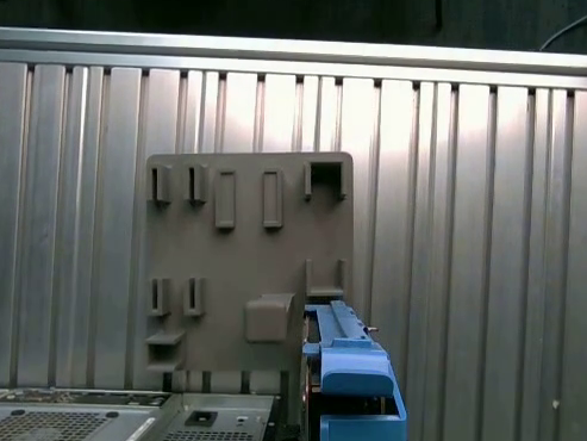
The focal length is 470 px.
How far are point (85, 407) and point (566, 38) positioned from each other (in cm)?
147.2

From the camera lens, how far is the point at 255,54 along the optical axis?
0.49m

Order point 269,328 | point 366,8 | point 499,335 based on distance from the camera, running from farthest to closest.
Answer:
point 366,8 → point 499,335 → point 269,328

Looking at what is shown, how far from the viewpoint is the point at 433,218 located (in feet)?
1.56

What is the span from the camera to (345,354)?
4.61 inches

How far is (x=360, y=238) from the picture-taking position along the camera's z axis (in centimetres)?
47.6

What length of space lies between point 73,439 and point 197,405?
126 millimetres

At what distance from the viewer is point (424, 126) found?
1.576ft

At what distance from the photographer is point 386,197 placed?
0.48 m

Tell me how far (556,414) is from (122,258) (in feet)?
1.55

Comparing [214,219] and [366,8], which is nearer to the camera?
[214,219]

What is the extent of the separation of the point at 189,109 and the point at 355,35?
0.98 metres

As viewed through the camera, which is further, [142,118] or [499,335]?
[142,118]

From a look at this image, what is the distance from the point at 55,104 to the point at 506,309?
50.8 cm

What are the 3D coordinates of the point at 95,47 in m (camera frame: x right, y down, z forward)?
(-0.202, -0.177, 0.499)

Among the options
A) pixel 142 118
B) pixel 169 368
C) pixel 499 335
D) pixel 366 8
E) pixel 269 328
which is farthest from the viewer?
pixel 366 8

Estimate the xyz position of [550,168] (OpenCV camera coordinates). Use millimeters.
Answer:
(265, -53, 473)

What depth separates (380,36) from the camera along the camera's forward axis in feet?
4.38

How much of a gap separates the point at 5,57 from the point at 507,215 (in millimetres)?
541

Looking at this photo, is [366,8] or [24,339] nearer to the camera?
[24,339]

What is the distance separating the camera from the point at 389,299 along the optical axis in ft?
1.55

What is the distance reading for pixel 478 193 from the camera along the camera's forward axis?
47.4 centimetres

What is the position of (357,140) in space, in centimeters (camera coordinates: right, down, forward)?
(6.6, -8.2, 48.3)
